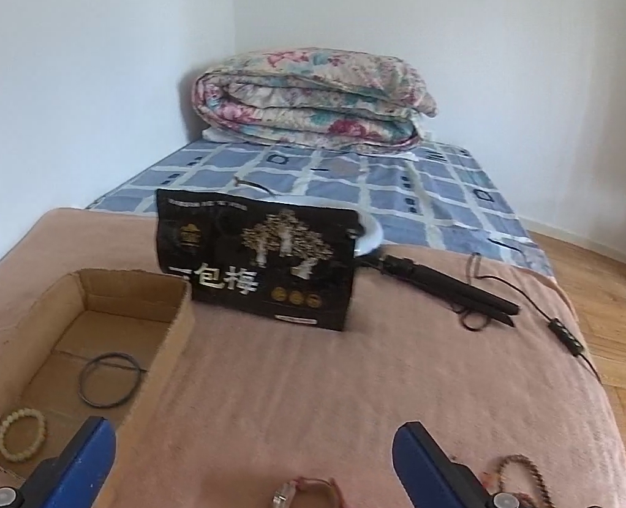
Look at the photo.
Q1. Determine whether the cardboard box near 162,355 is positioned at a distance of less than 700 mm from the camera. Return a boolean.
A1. True

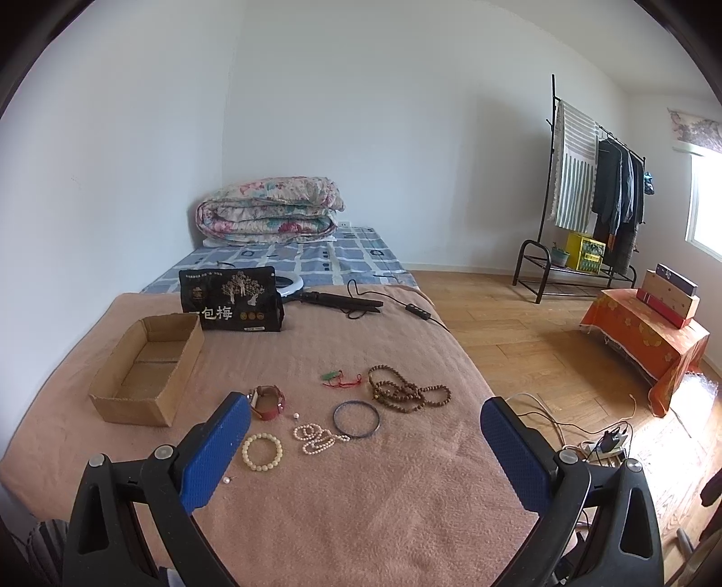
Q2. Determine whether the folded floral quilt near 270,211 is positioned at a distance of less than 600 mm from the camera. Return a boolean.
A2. False

